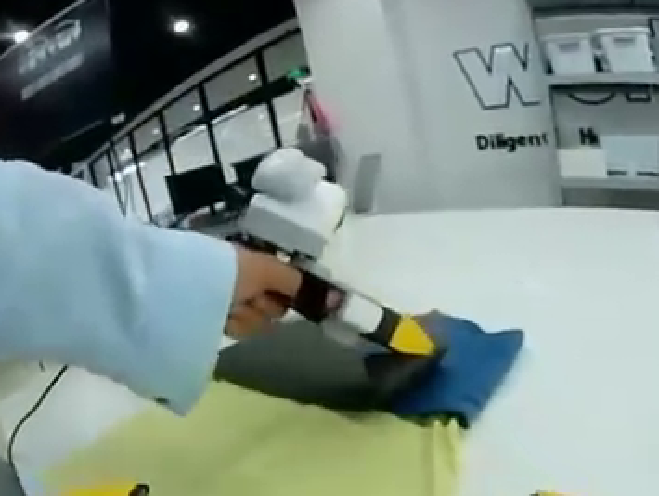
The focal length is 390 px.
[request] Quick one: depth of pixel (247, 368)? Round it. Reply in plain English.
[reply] Depth: 0.43 m.
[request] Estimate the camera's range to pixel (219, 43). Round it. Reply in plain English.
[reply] 4.03 m, roughly.
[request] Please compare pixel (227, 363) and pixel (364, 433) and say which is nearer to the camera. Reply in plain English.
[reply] Pixel (364, 433) sits closer.
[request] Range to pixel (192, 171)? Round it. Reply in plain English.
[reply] Looks like 3.03 m.
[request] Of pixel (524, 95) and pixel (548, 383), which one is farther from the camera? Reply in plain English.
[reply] I'd go with pixel (524, 95).
